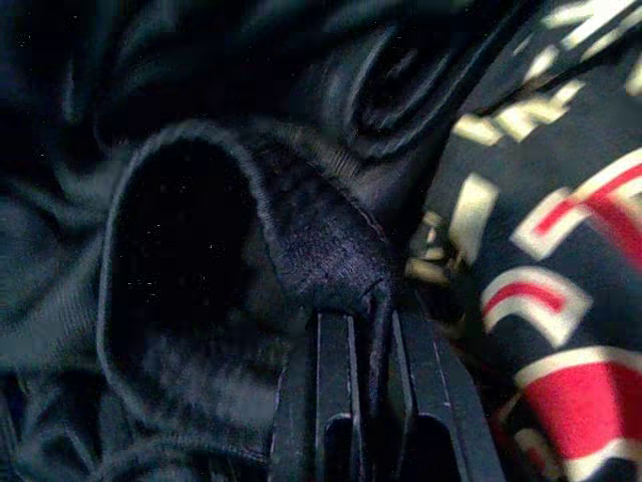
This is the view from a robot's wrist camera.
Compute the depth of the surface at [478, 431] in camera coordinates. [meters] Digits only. 0.061
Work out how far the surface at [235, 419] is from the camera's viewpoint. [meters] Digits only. 0.101
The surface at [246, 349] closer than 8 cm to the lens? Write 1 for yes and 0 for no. 0
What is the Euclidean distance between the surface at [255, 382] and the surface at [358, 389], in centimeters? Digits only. 4.5
